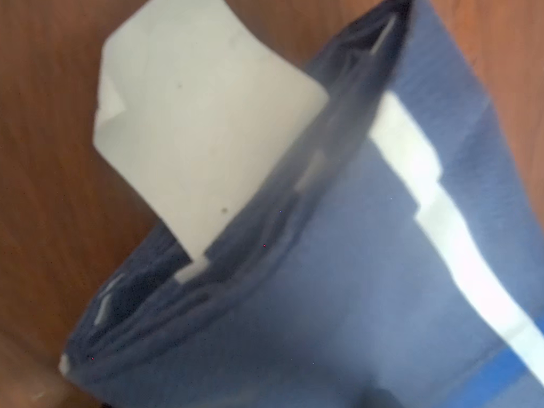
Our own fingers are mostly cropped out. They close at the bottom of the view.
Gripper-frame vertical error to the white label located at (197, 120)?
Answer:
66 mm up
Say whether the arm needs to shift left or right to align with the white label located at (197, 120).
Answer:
left
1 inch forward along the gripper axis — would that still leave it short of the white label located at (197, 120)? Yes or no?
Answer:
no
